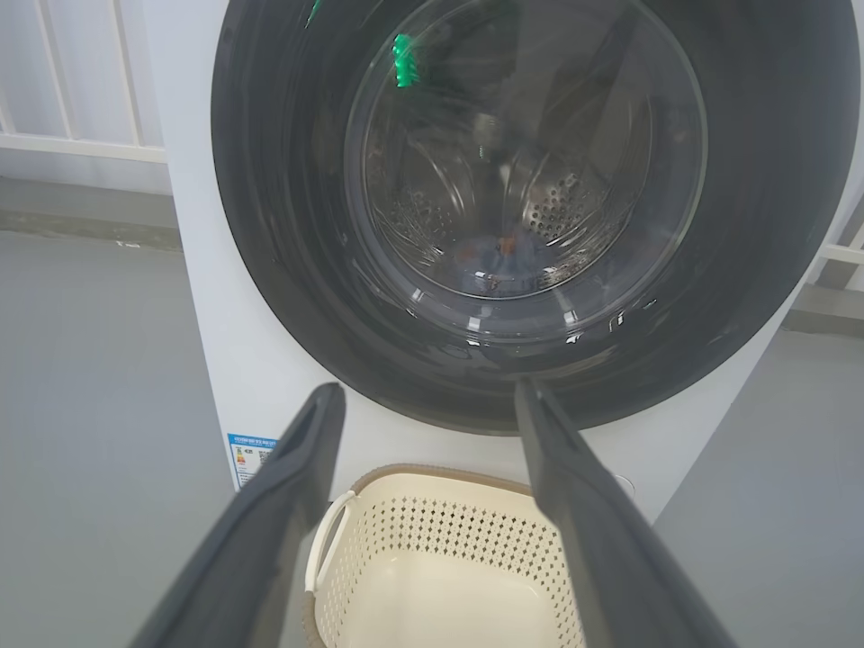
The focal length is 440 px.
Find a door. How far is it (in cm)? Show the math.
Pixel: (273, 179)
Edge pixels: (227, 217), (830, 217)
Size in the image = 830 - 227 = 603 px
Real size ≈ 46.1 cm
Distance = focal length × real size / size in the image = 440 × 46.1 / 603 = 33.6 cm
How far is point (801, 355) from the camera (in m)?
1.122
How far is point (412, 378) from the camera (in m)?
0.423
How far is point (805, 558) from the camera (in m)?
0.592
